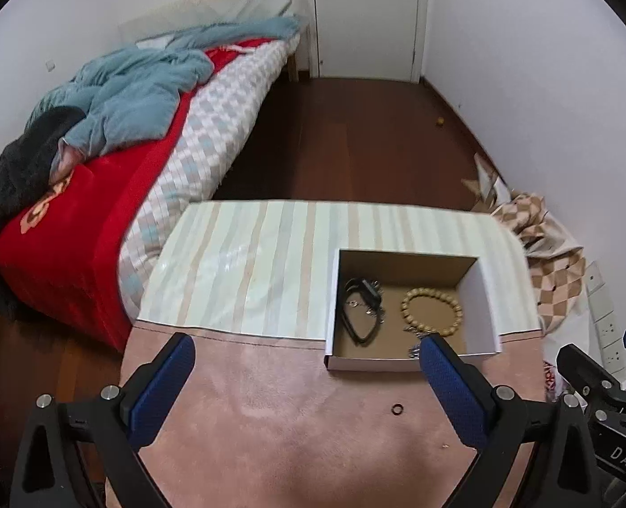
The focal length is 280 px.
**Question:** The spot at (161, 71) closer than 20 inches to the lens? Answer yes or no.
**Answer:** no

**Question:** I want to know how far the spot at (488, 304) is from the camera. [inches] Round it. Use a full sentence.
**Answer:** Along the camera's viewing axis, the spot at (488, 304) is 10 inches out.

**Question:** Work out how far the spot at (241, 342) is from the camera's viewpoint. [inches] Round it. Use a full sentence.
**Answer:** As far as I can tell, the spot at (241, 342) is 12 inches from the camera.

**Question:** How far is the spot at (87, 140) from me, looking through this camera, in inches? Round it. Use a full sentence.
**Answer:** The depth of the spot at (87, 140) is 19 inches.

**Question:** How far off is the spot at (412, 139) from whoever took this picture, in inches? Round it. Use a full sentence.
**Answer:** The depth of the spot at (412, 139) is 53 inches.

**Question:** Distance, the spot at (161, 71) to the spot at (488, 304), in inches? Round it. Use a full sentence.
**Answer:** Measured in 3D, the distance from the spot at (161, 71) to the spot at (488, 304) is 38 inches.

**Question:** Work out how far the spot at (478, 284) is from the camera's viewpoint. [inches] Round it. Use a full sentence.
**Answer:** Along the camera's viewing axis, the spot at (478, 284) is 11 inches out.

